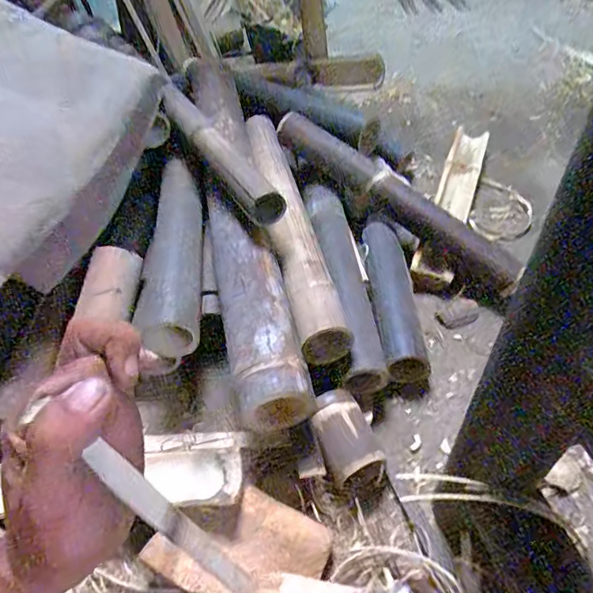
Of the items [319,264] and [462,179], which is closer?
[319,264]

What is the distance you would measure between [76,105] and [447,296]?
64.8cm

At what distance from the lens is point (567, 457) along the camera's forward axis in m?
0.56

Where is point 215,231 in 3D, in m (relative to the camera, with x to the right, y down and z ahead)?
(-0.115, -0.093, 0.674)

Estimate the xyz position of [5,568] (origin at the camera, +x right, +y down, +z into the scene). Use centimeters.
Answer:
(-16.3, 15.3, 26.6)

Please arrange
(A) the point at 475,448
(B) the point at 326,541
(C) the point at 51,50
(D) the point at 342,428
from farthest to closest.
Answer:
(C) the point at 51,50
(D) the point at 342,428
(B) the point at 326,541
(A) the point at 475,448

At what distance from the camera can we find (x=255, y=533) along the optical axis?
0.49 meters

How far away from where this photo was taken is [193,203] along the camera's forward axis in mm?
731

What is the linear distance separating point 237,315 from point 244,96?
0.54 meters

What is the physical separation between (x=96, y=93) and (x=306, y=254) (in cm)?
40.7

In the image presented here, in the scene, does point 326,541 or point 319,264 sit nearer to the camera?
point 326,541

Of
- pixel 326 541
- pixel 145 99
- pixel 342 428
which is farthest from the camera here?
pixel 145 99

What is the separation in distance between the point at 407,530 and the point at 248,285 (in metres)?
0.34

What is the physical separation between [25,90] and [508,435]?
30.50 inches

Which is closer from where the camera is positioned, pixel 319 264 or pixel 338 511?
pixel 338 511

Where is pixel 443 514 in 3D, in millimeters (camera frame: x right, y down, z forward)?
(155, 231, 502)

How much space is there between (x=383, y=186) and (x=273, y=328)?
38.0 cm

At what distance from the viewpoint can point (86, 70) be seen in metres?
0.67

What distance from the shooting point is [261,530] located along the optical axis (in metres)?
0.49

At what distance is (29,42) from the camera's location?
22.81 inches

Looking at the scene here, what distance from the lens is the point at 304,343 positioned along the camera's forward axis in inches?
21.81

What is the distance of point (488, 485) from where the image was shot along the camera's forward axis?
0.38 m

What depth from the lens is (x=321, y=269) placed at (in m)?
0.63
